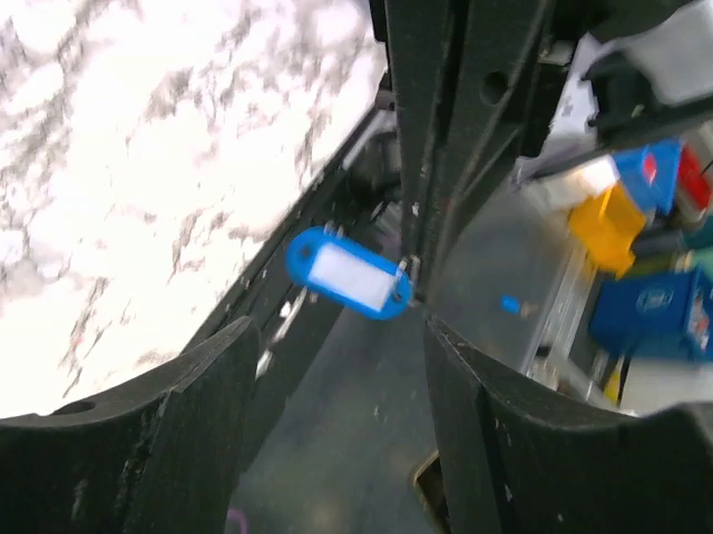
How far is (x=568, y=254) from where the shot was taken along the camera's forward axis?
92.0 cm

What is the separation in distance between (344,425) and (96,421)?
569 mm

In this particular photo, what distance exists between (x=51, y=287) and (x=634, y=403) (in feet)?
8.189

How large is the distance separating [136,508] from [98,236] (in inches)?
18.96

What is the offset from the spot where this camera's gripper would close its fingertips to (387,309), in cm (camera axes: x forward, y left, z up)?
(1.6, -1.7, 0.5)

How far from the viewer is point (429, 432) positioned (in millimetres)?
673

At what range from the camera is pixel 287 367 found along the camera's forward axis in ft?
1.855

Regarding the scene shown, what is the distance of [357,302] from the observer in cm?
16.6

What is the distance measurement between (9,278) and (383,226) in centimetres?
46.2

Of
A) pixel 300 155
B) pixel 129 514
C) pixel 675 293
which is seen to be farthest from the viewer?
pixel 675 293

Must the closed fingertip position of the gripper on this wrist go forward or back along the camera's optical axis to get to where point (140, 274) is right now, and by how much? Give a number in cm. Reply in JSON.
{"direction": "forward", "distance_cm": 34.1}

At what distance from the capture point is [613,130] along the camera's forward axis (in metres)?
0.426

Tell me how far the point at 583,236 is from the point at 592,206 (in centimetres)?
7.3

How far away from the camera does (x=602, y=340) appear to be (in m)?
2.266

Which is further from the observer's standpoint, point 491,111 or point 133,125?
point 133,125

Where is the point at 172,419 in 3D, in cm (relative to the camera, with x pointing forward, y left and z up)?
(7.9, 3.4, -2.7)

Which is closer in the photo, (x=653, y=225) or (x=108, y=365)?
(x=108, y=365)

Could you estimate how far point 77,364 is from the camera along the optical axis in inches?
17.67

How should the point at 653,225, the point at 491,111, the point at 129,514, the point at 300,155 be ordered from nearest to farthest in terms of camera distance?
1. the point at 129,514
2. the point at 491,111
3. the point at 300,155
4. the point at 653,225

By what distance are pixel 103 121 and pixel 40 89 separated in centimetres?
6.3

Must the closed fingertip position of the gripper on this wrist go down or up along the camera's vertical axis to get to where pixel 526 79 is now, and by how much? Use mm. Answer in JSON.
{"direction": "up", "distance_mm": 87}

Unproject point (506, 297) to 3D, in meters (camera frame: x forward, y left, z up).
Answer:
(0.801, -0.270, -0.047)

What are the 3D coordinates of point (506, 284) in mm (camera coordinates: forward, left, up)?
(806, -271, -22)

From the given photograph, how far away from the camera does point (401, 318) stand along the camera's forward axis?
67.2 centimetres

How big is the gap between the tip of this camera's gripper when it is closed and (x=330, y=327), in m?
0.461

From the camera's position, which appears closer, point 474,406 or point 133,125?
point 474,406

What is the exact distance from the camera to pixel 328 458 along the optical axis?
579 mm
